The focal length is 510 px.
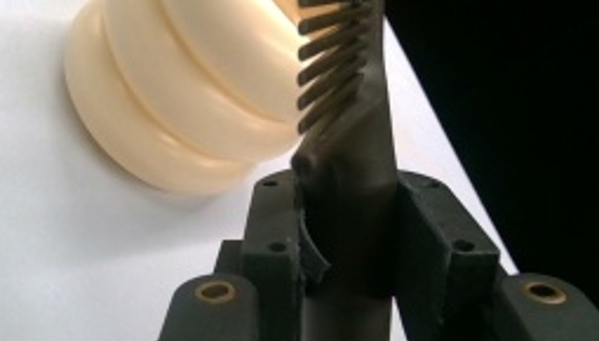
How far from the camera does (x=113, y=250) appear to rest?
199 millimetres

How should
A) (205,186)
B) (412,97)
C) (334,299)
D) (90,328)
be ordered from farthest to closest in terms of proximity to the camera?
(412,97) → (205,186) → (90,328) → (334,299)

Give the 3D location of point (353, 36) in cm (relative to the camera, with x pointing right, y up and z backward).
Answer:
(1.0, 2.5, -9.8)

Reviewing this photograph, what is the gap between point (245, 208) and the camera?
26.9cm

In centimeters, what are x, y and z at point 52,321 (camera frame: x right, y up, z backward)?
(-8.3, -5.1, -16.8)

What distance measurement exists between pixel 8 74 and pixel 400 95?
0.398m

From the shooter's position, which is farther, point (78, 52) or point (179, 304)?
point (78, 52)

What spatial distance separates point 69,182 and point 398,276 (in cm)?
14.9

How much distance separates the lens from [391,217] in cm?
10.0

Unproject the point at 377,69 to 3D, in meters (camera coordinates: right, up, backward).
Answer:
(0.015, 0.019, -0.099)

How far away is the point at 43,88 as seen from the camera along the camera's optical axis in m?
0.211

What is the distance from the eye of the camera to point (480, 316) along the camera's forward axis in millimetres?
79

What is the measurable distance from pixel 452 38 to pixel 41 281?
1.212 meters

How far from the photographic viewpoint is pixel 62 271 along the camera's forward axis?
17.8cm

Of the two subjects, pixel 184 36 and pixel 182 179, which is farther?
pixel 182 179

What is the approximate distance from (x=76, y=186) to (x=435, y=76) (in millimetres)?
1168

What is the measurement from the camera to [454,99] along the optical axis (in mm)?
1241

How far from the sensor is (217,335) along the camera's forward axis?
62 millimetres

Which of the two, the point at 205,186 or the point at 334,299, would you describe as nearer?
the point at 334,299

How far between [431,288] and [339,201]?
2.4 centimetres

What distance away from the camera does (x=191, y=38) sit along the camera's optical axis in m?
0.178

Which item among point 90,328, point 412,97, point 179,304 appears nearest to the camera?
point 179,304

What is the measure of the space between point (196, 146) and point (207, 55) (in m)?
0.042
